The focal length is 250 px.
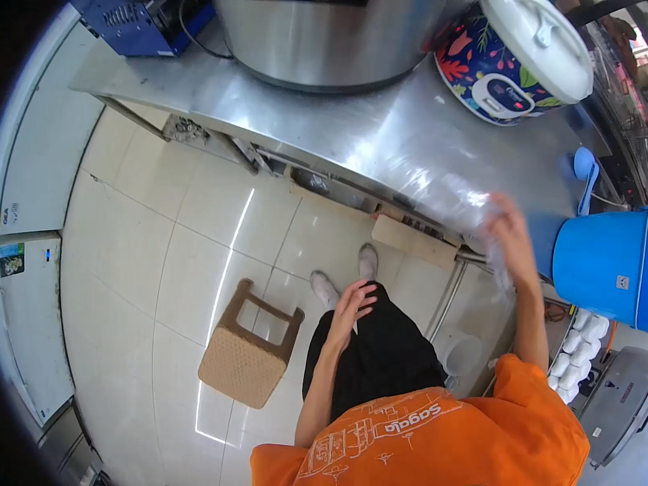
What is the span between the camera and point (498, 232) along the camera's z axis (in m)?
0.25

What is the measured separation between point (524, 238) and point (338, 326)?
329 millimetres

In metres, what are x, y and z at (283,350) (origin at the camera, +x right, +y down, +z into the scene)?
(-0.158, 0.392, 0.847)

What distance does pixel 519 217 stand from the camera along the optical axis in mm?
243

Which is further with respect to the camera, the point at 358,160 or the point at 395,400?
the point at 358,160

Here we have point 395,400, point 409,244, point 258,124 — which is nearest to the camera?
point 395,400

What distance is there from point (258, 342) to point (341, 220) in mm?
742

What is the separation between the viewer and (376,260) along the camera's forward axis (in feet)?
3.93

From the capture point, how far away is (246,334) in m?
0.80

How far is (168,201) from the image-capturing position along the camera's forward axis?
1.14 m

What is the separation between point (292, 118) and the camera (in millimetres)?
351

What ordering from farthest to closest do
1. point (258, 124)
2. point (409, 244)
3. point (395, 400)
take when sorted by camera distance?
point (409, 244) → point (258, 124) → point (395, 400)

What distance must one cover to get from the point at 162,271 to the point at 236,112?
47.29 inches

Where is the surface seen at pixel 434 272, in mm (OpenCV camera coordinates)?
(548, 149, 1145)

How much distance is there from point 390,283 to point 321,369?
912 millimetres

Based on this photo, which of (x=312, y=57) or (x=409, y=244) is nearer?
(x=312, y=57)

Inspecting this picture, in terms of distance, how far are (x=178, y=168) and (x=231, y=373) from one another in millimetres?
998

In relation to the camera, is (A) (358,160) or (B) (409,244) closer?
(A) (358,160)

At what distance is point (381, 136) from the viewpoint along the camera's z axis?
37.1 centimetres

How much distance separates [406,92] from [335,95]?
129 mm

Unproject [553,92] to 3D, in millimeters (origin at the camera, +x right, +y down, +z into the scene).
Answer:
(320, -228, 189)

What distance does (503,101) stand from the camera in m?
0.28

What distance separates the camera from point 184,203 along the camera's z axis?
3.919 feet
